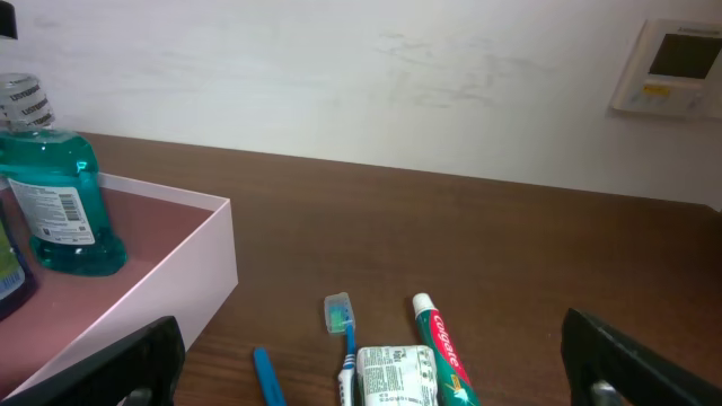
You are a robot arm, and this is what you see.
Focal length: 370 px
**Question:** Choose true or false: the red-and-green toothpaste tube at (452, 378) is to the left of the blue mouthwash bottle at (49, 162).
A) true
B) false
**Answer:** B) false

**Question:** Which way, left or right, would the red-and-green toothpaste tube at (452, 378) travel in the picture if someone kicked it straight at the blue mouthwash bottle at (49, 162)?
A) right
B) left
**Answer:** B) left

